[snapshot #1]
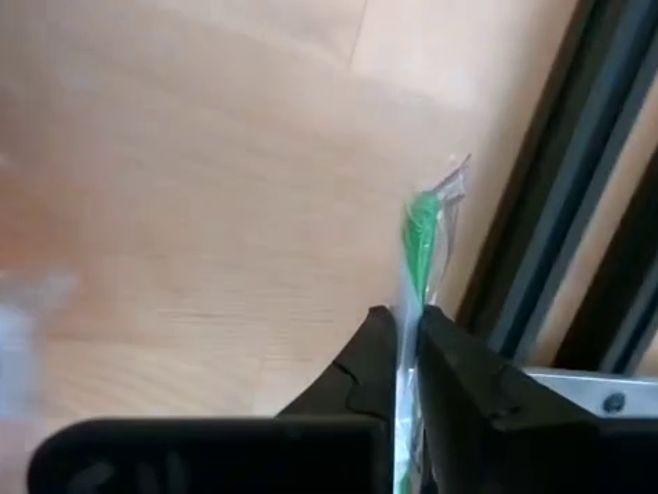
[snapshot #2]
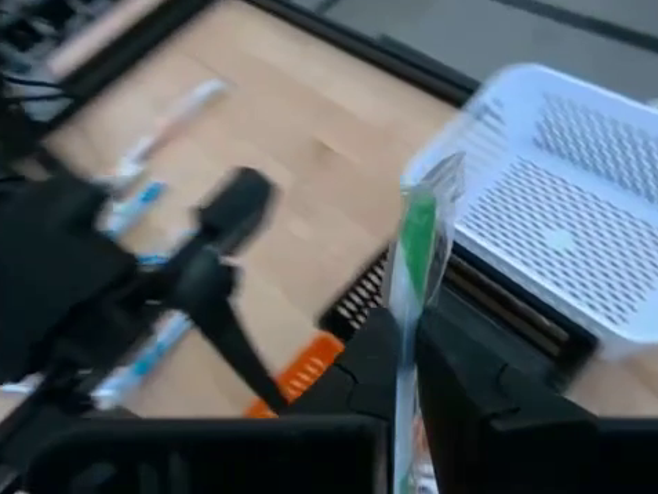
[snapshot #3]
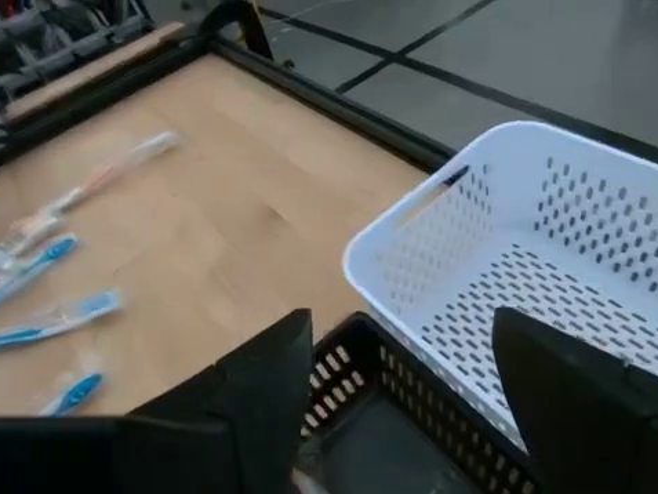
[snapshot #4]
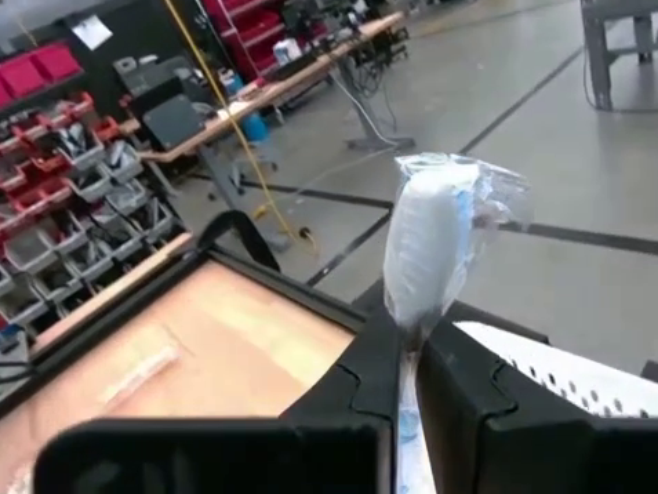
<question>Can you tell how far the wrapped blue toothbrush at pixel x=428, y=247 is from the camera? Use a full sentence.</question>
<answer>The camera's distance to the wrapped blue toothbrush at pixel x=428, y=247 comes out to 8.9 cm.</answer>
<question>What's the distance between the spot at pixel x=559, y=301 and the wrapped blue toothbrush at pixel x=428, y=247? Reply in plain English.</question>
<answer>Straight-line distance, the spot at pixel x=559, y=301 to the wrapped blue toothbrush at pixel x=428, y=247: 153.5 cm.</answer>
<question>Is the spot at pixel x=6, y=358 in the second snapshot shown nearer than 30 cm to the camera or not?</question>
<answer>Yes.</answer>
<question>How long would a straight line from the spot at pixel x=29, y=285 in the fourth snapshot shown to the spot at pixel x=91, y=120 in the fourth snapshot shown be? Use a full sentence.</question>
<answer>The spot at pixel x=91, y=120 in the fourth snapshot shown lies at a distance from the spot at pixel x=29, y=285 in the fourth snapshot shown of about 76.2 cm.</answer>
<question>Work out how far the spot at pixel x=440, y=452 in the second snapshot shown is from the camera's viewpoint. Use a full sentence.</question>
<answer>The range from the camera to the spot at pixel x=440, y=452 in the second snapshot shown is 7.7 cm.</answer>
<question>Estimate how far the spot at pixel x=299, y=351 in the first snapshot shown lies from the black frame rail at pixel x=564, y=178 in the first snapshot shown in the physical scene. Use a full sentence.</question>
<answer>Taking depth into account, the black frame rail at pixel x=564, y=178 in the first snapshot shown and the spot at pixel x=299, y=351 in the first snapshot shown are 10.6 cm apart.</answer>
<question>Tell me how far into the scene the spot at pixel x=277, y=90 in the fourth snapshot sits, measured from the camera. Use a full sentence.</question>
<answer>The distance between the lens and the spot at pixel x=277, y=90 in the fourth snapshot is 238.5 cm.</answer>
